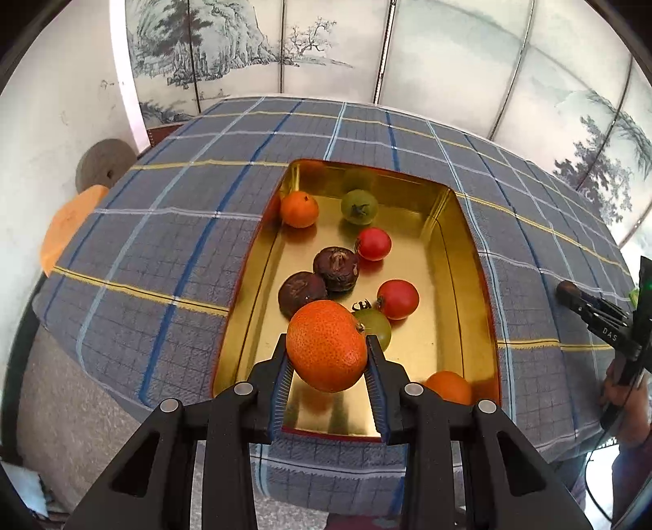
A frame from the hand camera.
[request] Find the depth of the gold-lined red toffee tin at <457, 245>. [cm]
[reply] Its depth is about 21.6 centimetres.
[request] Tell me: point <501, 343> or point <534, 282>, which is nearer the camera?
[reply] Point <501, 343> sits closer.
[request] Point <257, 149> or point <166, 342>: which one is nearer the camera?
[reply] Going with point <166, 342>.
[request] For this image, is point <230, 347> less than 27 centimetres away from the camera? Write 1 for yes and 0 for no.
[reply] 1
[request] Of point <530, 327> and point <346, 105>, which is a longer way from the camera?
[reply] Looks like point <346, 105>.
